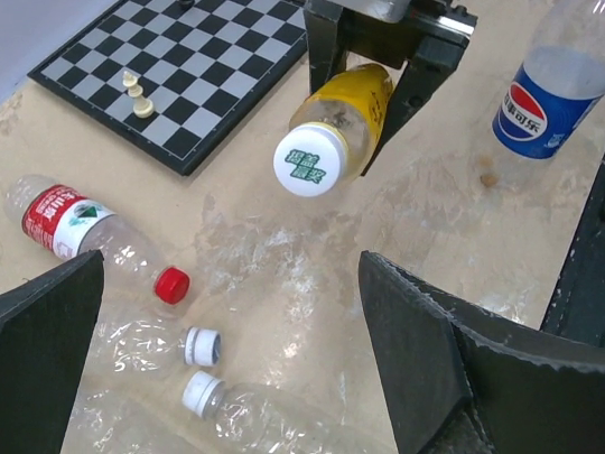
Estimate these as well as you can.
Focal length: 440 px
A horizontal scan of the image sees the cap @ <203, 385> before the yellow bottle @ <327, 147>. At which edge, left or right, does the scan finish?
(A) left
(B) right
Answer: B
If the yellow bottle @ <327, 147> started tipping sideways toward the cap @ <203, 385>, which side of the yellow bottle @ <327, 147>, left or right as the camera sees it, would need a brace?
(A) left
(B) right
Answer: A
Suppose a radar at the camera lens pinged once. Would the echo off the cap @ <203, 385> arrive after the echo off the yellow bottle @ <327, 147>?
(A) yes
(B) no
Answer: A
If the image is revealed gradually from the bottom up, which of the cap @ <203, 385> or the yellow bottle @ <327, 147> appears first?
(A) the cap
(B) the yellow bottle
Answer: A
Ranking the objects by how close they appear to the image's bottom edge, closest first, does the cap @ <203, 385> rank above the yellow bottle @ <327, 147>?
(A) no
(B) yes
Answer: B
